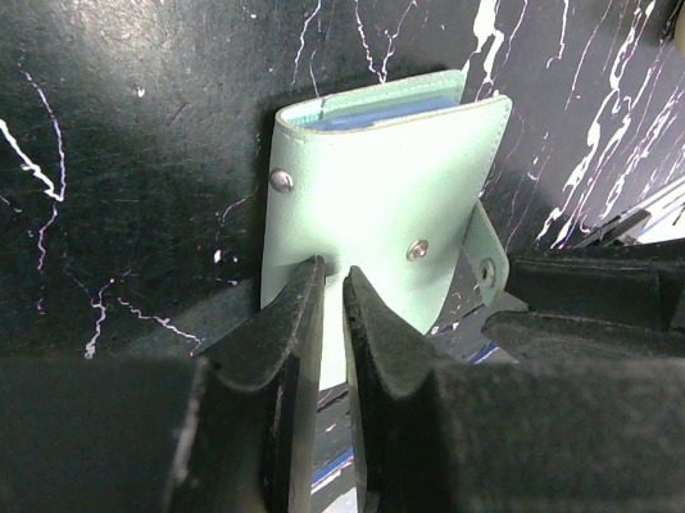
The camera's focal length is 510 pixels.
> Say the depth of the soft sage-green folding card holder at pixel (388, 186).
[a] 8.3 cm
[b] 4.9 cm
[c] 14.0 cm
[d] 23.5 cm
c
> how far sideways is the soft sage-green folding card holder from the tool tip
1.6 cm to the right
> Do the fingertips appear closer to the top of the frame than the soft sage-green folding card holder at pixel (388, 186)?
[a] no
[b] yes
a
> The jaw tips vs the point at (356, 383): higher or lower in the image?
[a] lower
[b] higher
b
